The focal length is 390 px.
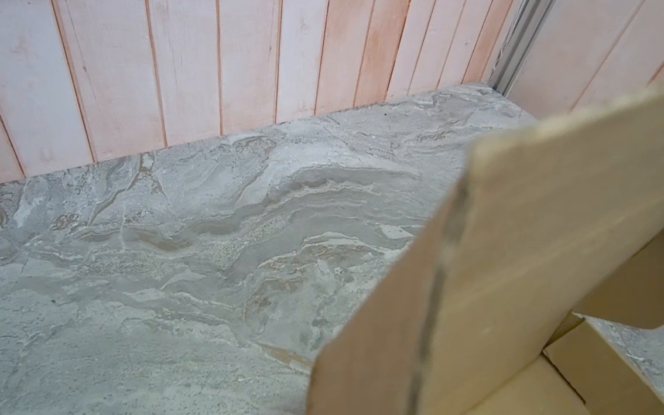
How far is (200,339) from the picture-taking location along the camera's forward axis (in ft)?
0.98

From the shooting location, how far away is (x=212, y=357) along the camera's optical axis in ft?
0.96

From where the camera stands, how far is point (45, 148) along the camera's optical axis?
387 mm

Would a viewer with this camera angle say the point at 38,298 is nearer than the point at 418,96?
Yes

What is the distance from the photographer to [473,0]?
0.65 meters

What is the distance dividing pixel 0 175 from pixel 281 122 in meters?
0.32

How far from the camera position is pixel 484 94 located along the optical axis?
72.9 centimetres

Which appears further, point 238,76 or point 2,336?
point 238,76

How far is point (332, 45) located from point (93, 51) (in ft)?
0.92

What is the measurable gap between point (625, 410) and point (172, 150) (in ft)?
1.55

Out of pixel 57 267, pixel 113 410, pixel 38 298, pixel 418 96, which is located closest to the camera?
pixel 113 410

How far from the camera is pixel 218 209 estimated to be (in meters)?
0.40

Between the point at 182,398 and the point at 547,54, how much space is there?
2.504ft

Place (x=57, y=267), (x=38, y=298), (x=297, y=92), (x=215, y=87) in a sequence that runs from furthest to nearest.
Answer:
(x=297, y=92)
(x=215, y=87)
(x=57, y=267)
(x=38, y=298)

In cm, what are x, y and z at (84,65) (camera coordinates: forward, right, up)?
(37.1, -23.2, 12.2)

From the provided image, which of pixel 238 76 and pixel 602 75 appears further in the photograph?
pixel 602 75

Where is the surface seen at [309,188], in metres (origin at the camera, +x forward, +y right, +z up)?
(0.455, -0.027, 0.018)

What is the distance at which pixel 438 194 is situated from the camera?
0.49 m

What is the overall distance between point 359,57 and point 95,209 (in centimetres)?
38.4

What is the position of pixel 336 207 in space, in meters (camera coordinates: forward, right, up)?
(0.441, 0.004, -0.002)

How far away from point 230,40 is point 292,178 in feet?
0.51

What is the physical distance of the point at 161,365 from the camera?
0.914 ft

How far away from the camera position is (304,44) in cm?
50.6
